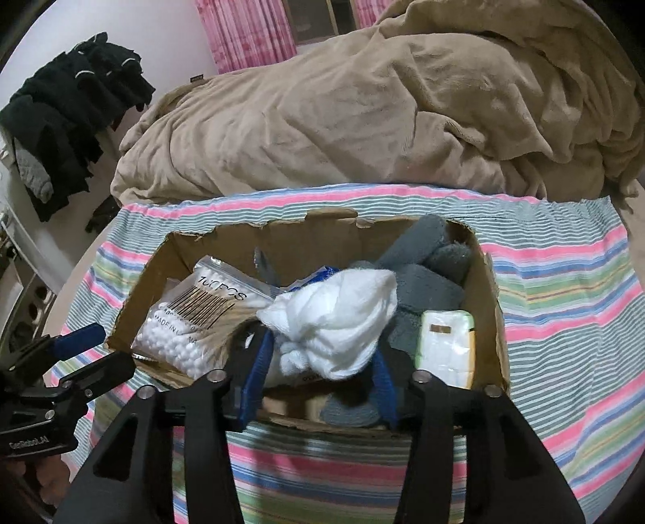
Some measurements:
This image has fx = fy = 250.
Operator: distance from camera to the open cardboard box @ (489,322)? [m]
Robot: 0.094m
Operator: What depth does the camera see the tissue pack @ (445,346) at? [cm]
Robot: 10.8cm
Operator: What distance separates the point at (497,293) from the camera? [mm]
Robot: 94mm
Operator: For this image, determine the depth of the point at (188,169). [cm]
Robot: 37.4cm
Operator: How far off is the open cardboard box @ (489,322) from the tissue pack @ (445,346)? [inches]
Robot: 1.0in
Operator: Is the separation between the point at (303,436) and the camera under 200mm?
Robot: Yes
